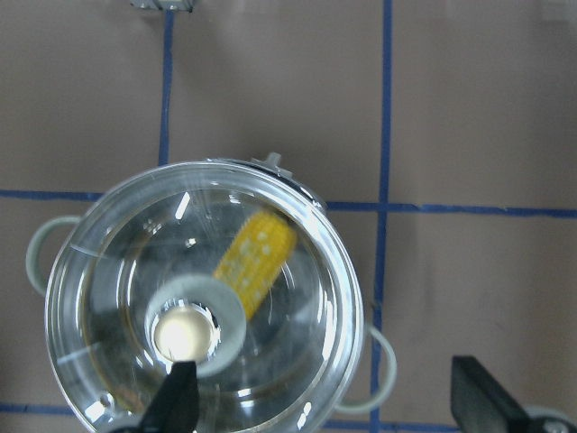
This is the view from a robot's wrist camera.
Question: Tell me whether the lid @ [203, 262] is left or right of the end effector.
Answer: left

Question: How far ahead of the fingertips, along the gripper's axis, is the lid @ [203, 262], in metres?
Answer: 0.259

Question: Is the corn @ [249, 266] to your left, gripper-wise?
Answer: Yep.

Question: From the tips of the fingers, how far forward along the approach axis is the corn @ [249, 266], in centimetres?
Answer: 20.1

